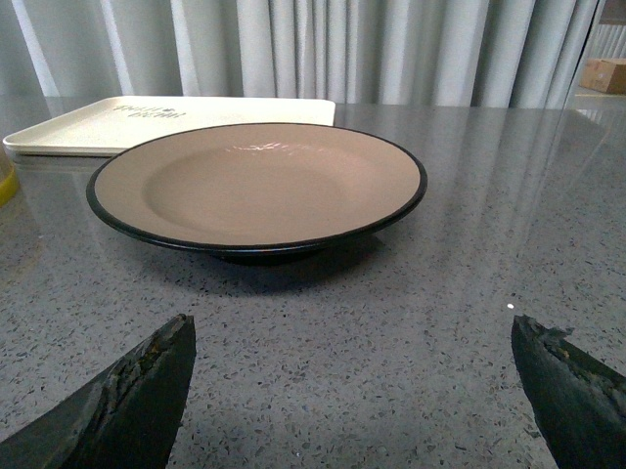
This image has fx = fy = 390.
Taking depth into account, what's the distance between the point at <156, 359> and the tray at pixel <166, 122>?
0.538 m
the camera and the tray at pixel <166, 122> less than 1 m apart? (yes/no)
yes
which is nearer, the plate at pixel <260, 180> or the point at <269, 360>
the point at <269, 360>
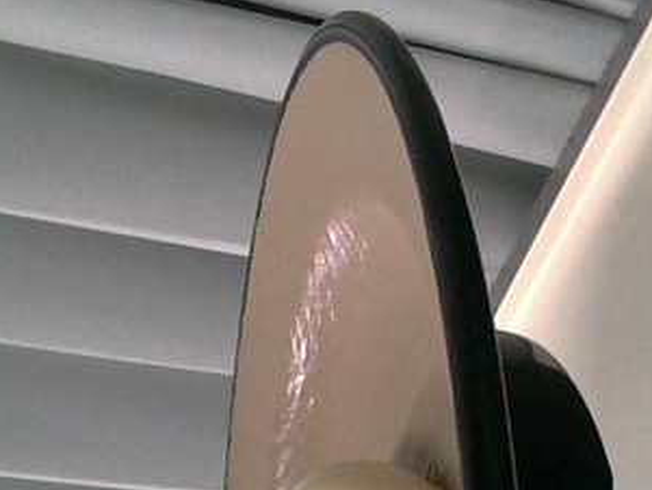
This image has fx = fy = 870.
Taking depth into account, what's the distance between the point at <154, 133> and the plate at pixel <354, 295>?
0.315 m
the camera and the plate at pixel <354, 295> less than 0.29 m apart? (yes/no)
yes
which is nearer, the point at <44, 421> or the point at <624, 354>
the point at <624, 354>
